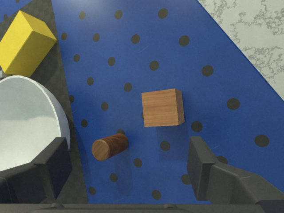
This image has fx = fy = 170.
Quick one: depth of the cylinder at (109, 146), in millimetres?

About 210 mm from the camera.

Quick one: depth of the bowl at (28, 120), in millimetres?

Roughly 333 mm.

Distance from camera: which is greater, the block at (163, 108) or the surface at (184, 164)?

The surface at (184, 164) lies farther out.

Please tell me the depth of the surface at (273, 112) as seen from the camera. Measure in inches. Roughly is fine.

Maybe 7 in.

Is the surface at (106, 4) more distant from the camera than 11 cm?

yes

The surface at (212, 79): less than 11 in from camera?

yes

